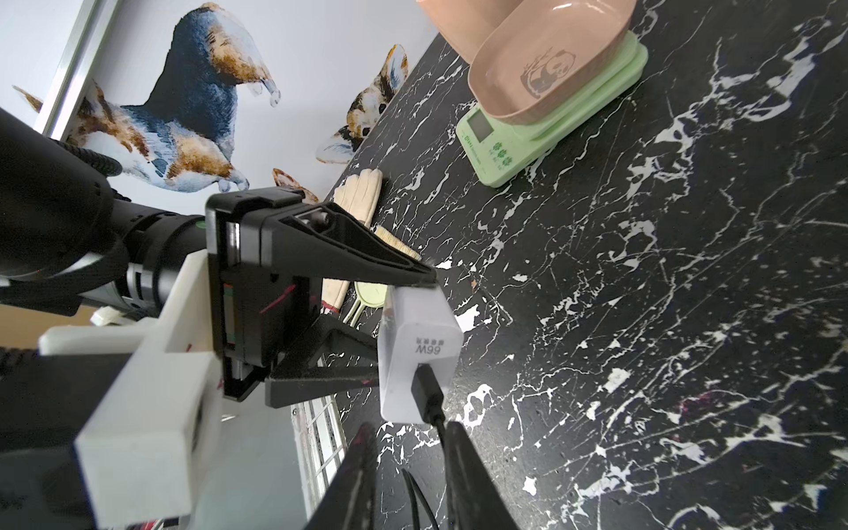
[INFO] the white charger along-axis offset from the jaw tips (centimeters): 3
